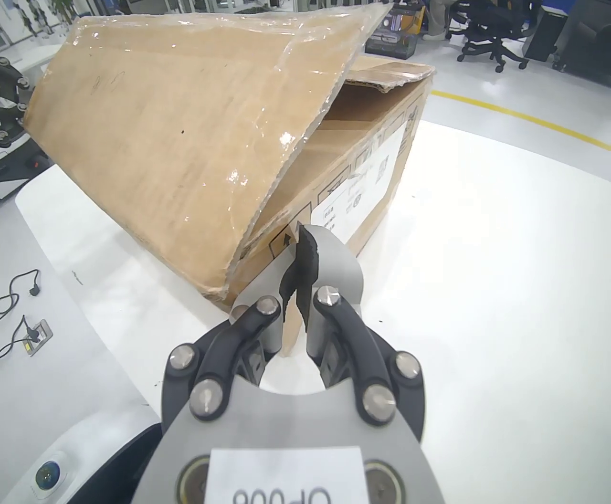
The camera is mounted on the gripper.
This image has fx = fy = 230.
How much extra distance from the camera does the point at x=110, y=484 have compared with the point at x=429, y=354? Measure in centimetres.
12.4

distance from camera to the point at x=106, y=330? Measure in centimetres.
25.4

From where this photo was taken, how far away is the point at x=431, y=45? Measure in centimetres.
236.9

